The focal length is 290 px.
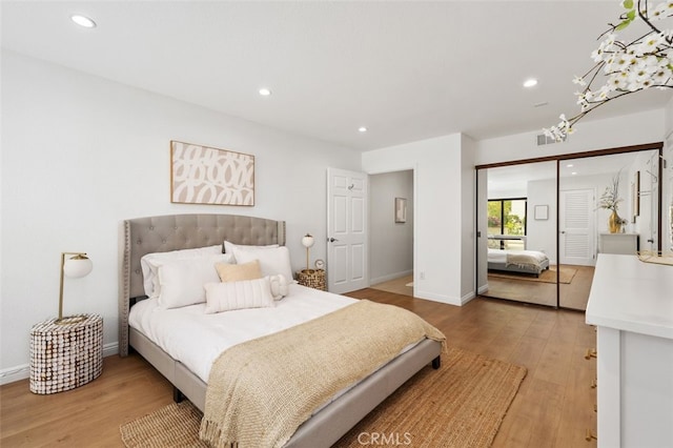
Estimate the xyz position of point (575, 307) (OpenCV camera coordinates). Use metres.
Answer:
(3.23, 1.13, 3.96)

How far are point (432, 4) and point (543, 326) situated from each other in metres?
3.53

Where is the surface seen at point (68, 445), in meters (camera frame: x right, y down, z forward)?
(-1.49, 1.23, 1.63)

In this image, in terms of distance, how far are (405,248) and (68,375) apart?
18.9 feet

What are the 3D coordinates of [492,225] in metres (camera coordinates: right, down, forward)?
(2.53, 0.03, 4.75)

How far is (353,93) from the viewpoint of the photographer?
9.71 ft

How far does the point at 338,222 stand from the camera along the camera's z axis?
481 cm

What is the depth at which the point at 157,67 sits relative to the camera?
8.09 feet

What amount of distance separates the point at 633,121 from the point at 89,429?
591cm

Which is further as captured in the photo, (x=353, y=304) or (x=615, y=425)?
(x=353, y=304)

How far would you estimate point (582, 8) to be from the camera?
5.85 feet

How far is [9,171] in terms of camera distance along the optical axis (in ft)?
7.32

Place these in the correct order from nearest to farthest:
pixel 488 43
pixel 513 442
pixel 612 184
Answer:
1. pixel 513 442
2. pixel 488 43
3. pixel 612 184

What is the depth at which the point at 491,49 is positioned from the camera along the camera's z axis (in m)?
2.20

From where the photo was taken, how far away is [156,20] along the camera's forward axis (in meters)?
1.88

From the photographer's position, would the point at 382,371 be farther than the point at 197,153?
No

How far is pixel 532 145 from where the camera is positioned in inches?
167

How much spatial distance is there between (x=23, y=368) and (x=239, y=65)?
294cm

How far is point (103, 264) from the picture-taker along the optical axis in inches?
105

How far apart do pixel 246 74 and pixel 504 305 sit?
175 inches

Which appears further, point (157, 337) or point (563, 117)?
point (157, 337)

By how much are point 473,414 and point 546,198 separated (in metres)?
3.63

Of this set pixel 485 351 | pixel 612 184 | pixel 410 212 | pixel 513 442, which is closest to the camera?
pixel 513 442
